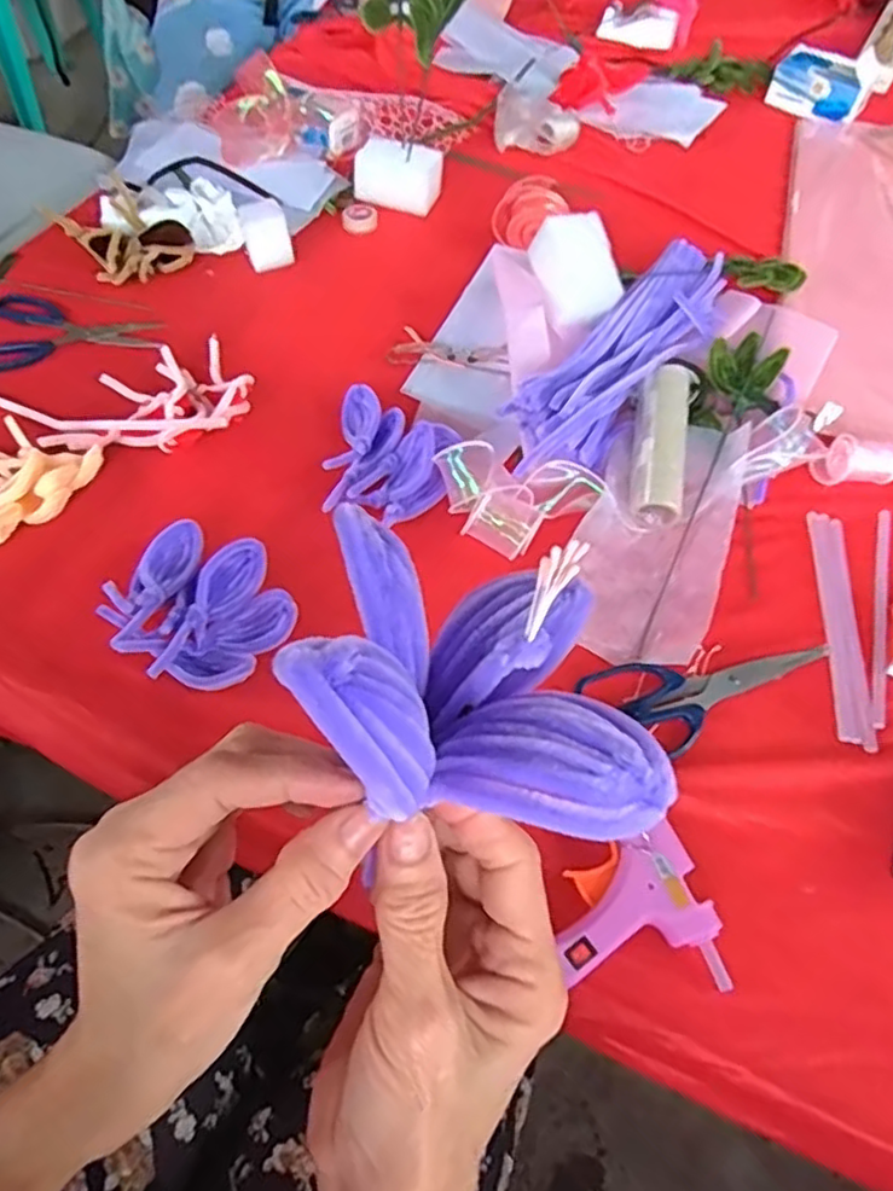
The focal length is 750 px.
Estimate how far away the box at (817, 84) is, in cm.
91.3
